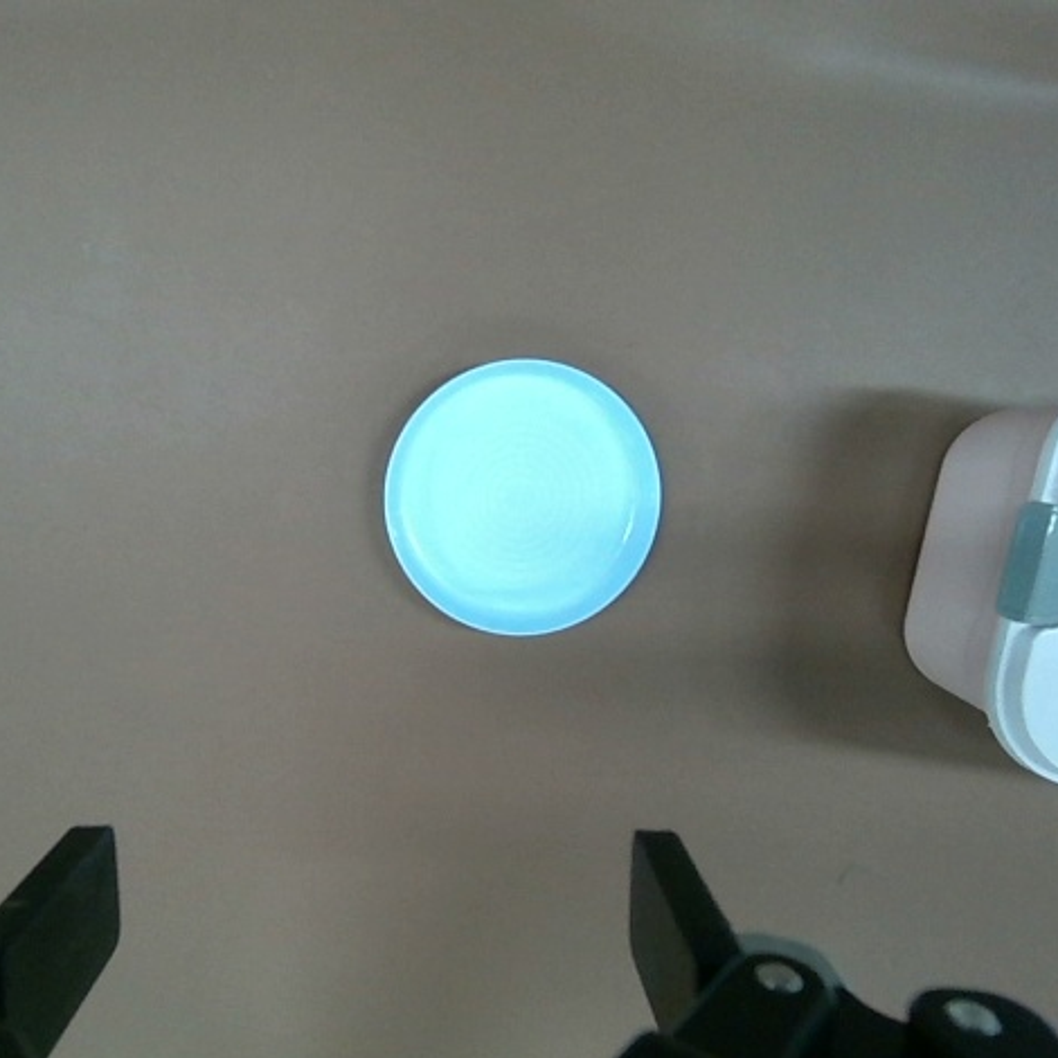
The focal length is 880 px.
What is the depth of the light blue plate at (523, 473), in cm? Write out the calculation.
Physical size ≈ 18.6 cm
Opposite edges: (424, 595), (620, 400)
Size in pixels = √((620 - 424)² + (595 - 400)²) = 276 px
Distance from the camera = focal length · physical size / size in pixels = 880 · 18.6 / 276 = 59.3 cm
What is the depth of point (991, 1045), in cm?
9.1
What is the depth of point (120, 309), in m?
0.581
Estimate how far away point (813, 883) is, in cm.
64.8
